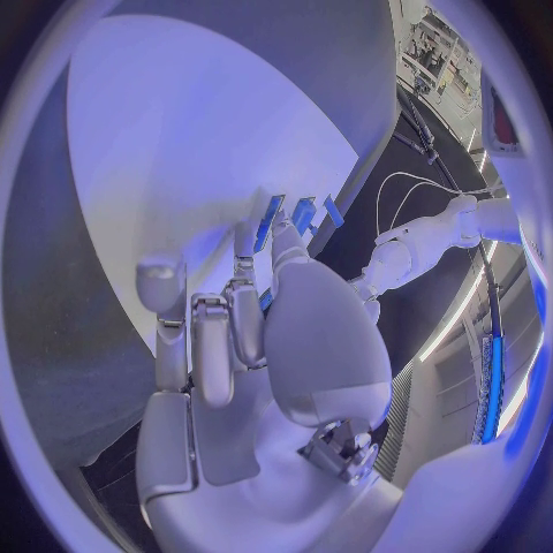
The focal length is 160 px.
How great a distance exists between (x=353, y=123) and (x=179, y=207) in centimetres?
22.2

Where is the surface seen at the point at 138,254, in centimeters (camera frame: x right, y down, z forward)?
(-7.1, -0.9, 6.6)

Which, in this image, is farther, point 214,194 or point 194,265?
point 194,265

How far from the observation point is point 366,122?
179 millimetres

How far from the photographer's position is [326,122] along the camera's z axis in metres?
0.12

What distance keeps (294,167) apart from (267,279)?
189mm

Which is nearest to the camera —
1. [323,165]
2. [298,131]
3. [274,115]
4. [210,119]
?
[210,119]

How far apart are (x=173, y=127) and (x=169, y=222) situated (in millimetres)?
41

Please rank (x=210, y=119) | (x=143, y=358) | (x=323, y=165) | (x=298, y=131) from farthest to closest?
(x=323, y=165) → (x=143, y=358) → (x=298, y=131) → (x=210, y=119)

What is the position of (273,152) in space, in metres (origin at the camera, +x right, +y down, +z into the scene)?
(0.002, -0.070, 0.098)

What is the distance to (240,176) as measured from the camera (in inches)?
3.60

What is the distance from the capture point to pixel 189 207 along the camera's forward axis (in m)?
0.08

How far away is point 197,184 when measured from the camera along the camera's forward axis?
0.07 metres

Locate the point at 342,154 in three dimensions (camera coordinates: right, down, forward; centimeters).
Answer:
(10.6, -14.3, 19.0)

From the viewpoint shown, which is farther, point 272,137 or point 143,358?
point 143,358

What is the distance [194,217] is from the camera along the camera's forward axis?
84 mm

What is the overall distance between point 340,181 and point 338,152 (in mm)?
91

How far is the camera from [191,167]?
6.3cm

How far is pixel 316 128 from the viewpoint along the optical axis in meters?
0.11

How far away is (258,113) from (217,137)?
27mm

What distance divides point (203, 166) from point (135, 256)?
53mm

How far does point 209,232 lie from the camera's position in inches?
4.00

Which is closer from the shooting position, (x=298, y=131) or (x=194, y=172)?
(x=194, y=172)
